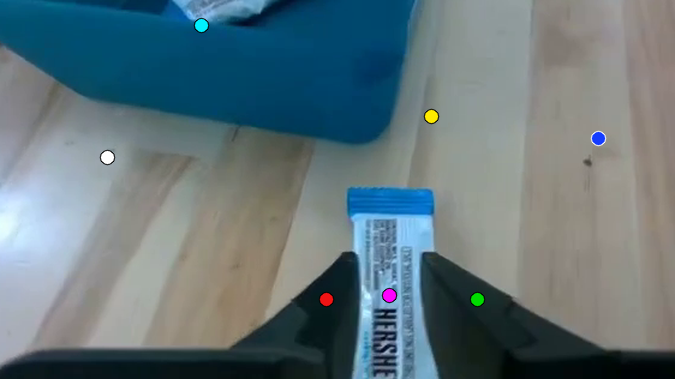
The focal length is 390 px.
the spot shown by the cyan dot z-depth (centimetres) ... 12.2
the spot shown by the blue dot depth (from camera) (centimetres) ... 16.2
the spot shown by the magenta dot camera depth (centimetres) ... 12.2
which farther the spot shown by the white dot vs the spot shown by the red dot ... spot shown by the white dot
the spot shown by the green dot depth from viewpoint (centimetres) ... 7.3
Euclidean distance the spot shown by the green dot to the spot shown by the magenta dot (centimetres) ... 5.1
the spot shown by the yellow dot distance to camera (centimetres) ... 17.6
